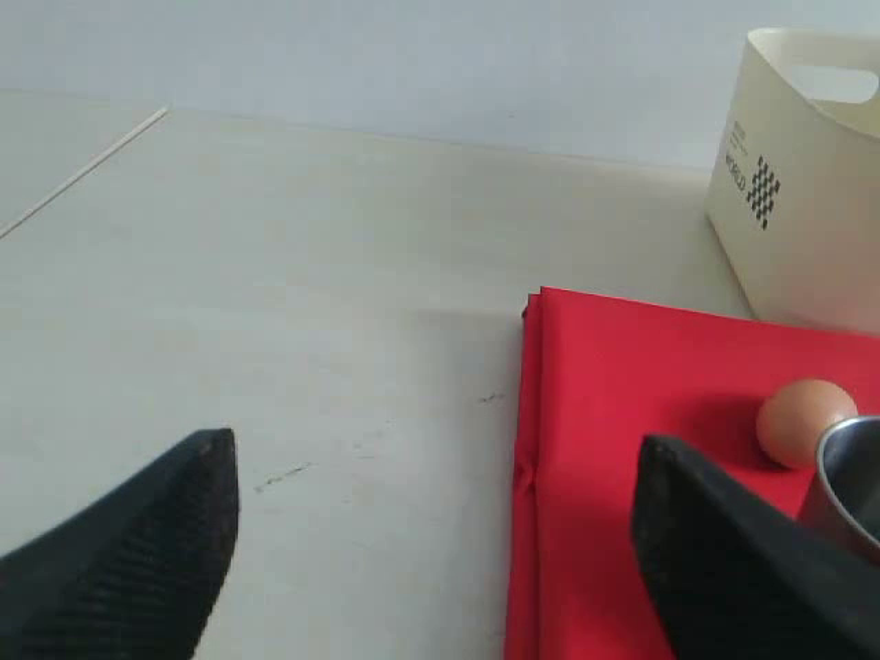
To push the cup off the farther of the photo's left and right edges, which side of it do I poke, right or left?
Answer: right
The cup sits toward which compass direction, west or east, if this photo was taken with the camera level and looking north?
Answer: east
